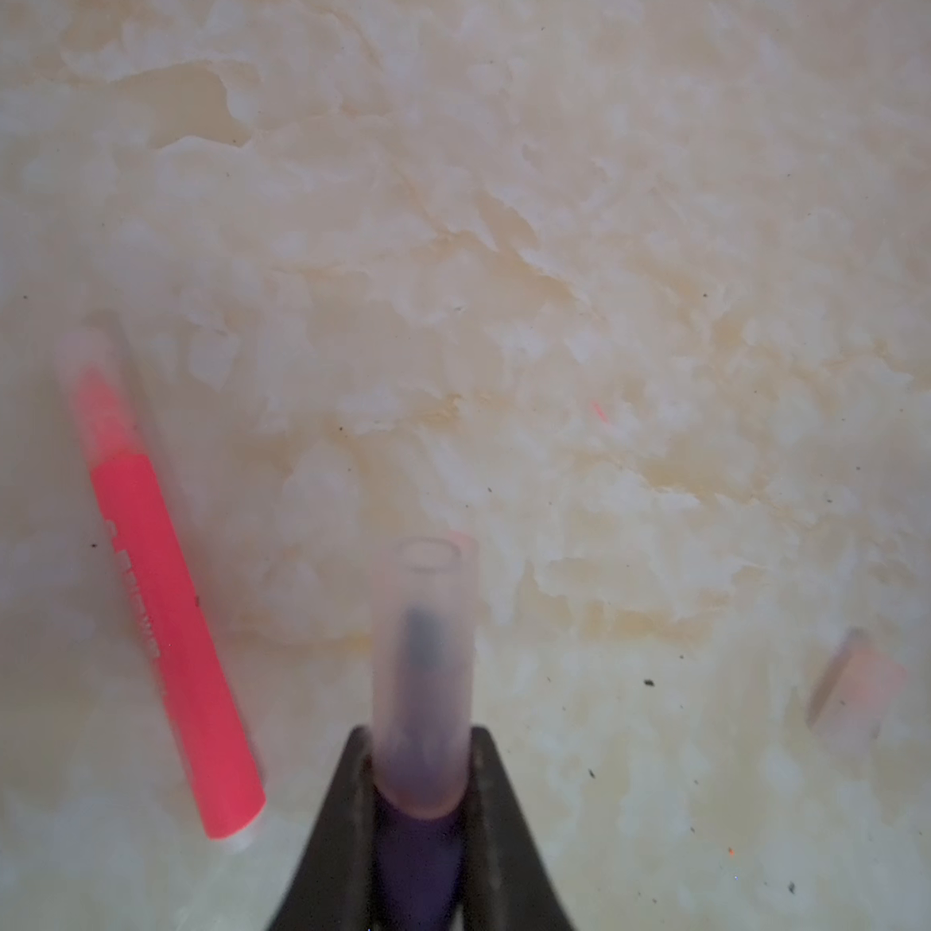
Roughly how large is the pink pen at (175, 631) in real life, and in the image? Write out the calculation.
Physical span ≈ 13.4 cm
Endpoints: (76, 330), (241, 830)
Apparent span = √((241 - 76)² + (830 - 330)²) = 527 px
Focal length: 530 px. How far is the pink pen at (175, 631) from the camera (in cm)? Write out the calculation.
Distance from the camera = focal length × physical span / apparent span = 530 × 13.4 / 527 = 13.5 cm
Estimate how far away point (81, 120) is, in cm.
16.5
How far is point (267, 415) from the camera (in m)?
0.163
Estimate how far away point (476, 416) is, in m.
0.180
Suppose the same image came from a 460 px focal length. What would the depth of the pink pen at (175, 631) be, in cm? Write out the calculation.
Distance from the camera = focal length × physical span / apparent span = 460 × 13.4 / 527 = 11.7 cm
